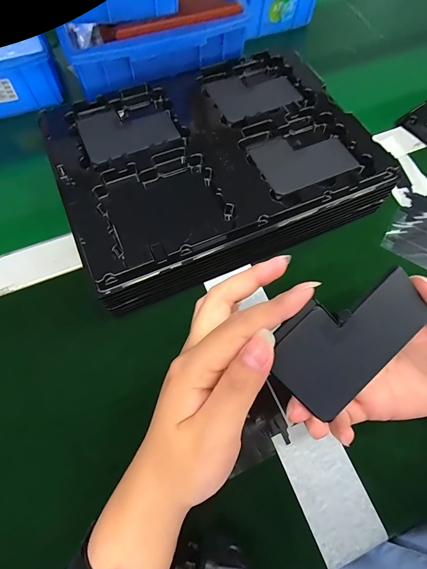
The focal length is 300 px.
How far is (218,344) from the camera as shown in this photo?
6.07 inches

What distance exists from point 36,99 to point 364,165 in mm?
386

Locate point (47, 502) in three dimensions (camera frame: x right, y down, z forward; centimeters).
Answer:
(-19.4, 25.5, 35.5)

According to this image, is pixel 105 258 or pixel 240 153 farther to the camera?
pixel 240 153

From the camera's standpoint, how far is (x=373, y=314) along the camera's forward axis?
16.8cm

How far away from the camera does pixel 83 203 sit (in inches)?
10.14

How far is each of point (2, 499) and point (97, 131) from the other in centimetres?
38.5

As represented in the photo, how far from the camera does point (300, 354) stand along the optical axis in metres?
0.161

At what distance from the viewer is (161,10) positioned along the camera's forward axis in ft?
1.004

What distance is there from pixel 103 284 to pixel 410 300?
205 millimetres

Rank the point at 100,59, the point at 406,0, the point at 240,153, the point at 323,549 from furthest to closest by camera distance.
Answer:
the point at 406,0
the point at 100,59
the point at 240,153
the point at 323,549

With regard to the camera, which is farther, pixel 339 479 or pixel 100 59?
pixel 100 59

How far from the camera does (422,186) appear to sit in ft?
1.128

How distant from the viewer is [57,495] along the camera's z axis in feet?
1.215

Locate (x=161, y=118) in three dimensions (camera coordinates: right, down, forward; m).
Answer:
(-0.053, -0.168, 0.308)

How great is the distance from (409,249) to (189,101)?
0.272 m

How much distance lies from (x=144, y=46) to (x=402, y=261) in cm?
34.7

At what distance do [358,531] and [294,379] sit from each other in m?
0.158

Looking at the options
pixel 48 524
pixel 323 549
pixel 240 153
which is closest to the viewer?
pixel 323 549

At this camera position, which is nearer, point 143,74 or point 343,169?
point 343,169

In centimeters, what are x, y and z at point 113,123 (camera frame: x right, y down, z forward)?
(-10.0, -16.2, 30.5)

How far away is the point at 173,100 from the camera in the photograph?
1.009ft

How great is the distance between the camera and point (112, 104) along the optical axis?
31.4 centimetres
